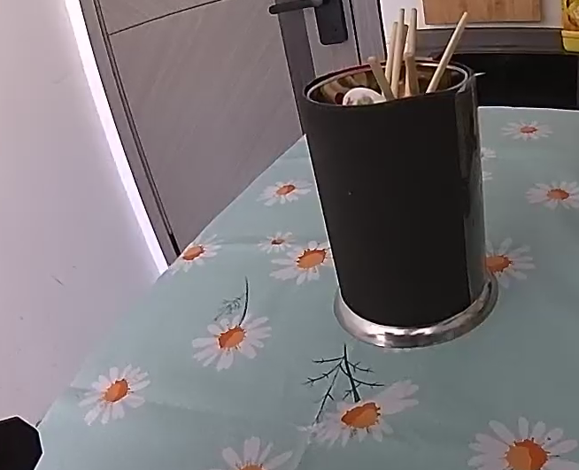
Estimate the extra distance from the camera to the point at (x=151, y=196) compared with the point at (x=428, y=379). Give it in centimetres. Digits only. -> 153.1
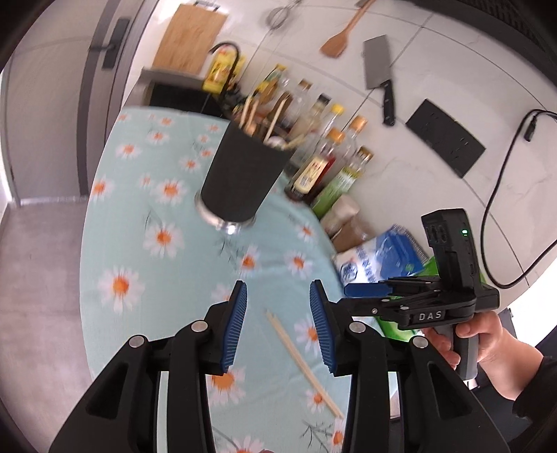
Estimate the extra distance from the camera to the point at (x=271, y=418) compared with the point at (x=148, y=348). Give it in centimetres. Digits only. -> 12.3
